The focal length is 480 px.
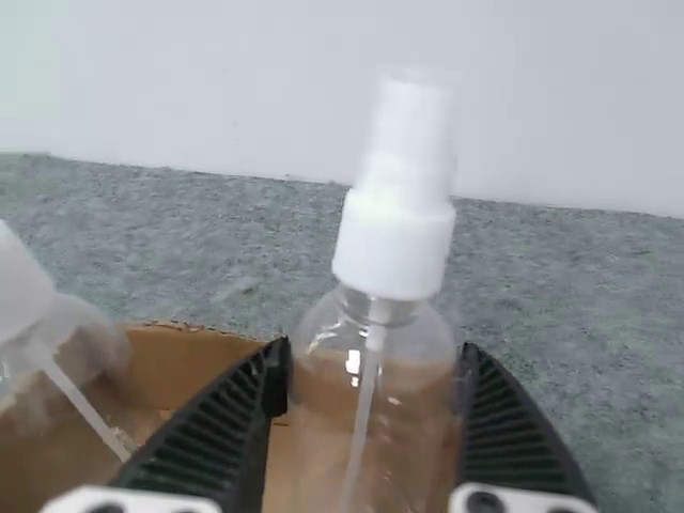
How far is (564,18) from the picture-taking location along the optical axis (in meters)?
0.346

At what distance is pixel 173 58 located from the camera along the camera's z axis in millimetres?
408

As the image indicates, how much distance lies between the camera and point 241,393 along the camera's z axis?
10.9 cm

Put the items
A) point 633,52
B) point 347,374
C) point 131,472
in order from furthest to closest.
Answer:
point 633,52, point 347,374, point 131,472

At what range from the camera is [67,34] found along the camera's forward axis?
0.408 m

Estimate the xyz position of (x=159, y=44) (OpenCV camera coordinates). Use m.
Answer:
(-0.158, -0.176, 0.401)

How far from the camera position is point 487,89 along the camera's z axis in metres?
0.389

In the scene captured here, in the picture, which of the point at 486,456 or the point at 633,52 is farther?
the point at 633,52

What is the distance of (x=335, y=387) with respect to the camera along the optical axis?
0.394ft

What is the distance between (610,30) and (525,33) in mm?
59

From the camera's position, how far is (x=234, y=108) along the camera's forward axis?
0.432 metres

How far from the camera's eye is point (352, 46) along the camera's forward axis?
0.379 m

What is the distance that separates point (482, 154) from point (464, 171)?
0.89 inches

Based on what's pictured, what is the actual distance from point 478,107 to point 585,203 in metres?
0.138

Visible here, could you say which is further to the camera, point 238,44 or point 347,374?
point 238,44

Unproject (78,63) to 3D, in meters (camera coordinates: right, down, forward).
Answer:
(-0.240, -0.171, 0.425)

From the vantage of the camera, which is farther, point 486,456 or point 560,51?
point 560,51

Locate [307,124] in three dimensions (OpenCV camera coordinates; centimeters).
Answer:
(-3.9, -11.9, 43.1)

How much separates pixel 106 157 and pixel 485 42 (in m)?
0.375

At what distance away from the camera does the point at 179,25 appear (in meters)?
0.387

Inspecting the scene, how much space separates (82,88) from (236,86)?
5.88 inches

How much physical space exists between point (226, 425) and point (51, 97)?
1.560 feet

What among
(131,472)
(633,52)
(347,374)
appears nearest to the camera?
(131,472)
